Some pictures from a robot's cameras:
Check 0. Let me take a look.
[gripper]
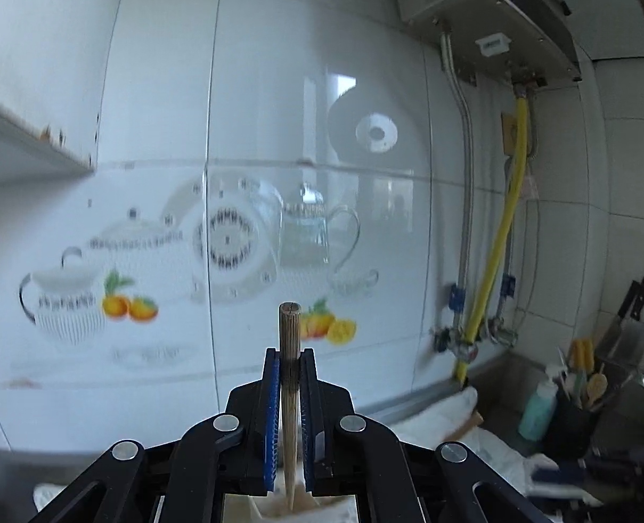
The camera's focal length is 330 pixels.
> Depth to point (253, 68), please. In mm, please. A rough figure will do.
about 336 mm
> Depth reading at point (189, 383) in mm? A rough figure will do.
about 357 mm
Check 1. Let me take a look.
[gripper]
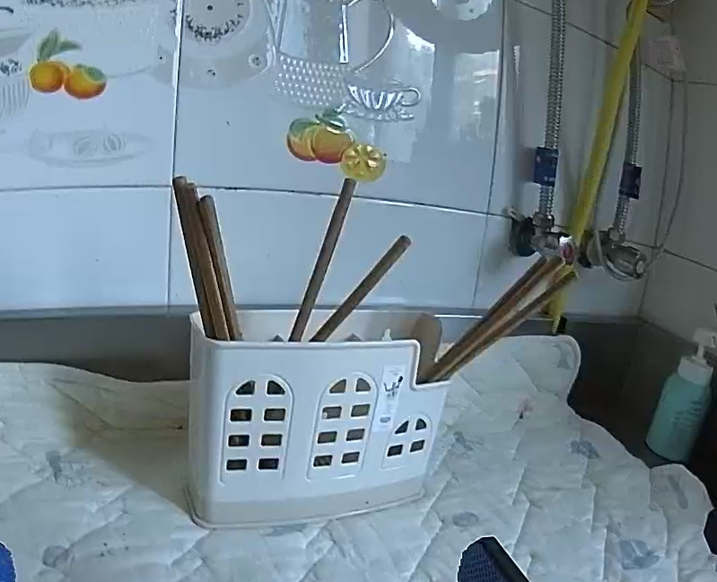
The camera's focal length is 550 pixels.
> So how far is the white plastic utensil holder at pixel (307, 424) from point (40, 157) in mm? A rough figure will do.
about 306 mm
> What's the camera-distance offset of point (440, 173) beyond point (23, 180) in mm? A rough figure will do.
about 165 mm
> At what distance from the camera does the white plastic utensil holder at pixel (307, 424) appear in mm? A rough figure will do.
about 360 mm
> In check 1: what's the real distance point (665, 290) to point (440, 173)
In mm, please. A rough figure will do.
about 408 mm
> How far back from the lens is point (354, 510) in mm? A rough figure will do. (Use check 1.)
about 402 mm
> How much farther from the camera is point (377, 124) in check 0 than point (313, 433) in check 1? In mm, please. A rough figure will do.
60 mm
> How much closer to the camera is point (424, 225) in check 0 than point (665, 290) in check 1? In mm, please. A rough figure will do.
229 mm
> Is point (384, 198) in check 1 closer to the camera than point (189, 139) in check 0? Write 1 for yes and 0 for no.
0
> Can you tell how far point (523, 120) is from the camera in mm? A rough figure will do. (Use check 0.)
about 439 mm
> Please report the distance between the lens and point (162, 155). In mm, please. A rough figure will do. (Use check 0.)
about 308 mm
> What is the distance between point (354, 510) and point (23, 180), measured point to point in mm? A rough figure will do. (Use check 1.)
about 382 mm
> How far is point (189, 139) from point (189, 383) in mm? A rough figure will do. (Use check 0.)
about 286 mm
